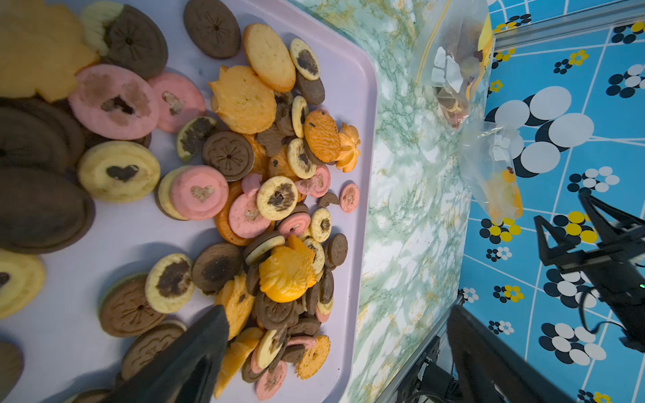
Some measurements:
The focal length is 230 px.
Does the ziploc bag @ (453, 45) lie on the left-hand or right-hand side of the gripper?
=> Right
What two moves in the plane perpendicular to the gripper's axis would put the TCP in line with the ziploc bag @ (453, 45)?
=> Right by 0.185 meters, up by 0.116 meters
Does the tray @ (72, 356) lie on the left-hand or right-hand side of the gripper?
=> Left
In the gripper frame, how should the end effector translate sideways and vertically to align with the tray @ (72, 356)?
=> Left by 0.135 meters, down by 0.037 meters
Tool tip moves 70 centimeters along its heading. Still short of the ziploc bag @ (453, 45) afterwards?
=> No
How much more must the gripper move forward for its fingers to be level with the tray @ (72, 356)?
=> 0.006 meters
